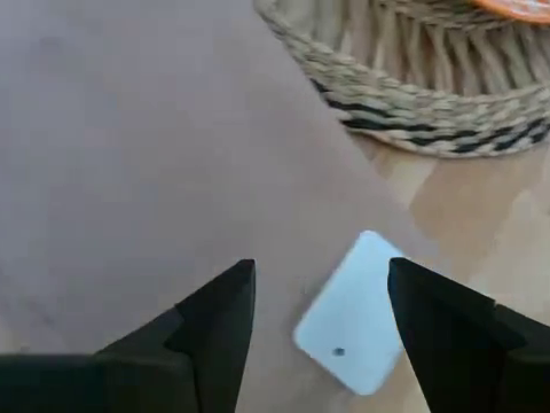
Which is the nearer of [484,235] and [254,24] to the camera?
[254,24]

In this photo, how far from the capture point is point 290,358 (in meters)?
0.131

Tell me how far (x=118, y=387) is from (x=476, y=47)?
210mm

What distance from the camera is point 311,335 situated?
13.4 centimetres

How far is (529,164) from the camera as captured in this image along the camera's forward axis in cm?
18.7

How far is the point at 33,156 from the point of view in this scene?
0.111 meters

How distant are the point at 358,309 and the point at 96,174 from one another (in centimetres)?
10.3

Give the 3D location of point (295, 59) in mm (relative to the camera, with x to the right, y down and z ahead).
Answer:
(8, -58, 147)

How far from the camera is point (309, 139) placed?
145 millimetres

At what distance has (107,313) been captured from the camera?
0.377 feet

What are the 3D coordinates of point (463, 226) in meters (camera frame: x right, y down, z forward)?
(0.088, 0.009, 0.169)

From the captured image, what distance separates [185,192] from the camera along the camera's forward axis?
0.414 feet

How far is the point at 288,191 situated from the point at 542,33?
0.583 ft

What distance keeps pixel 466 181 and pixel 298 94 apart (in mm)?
93

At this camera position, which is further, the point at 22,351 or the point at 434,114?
the point at 434,114

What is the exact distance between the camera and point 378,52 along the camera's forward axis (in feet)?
0.533
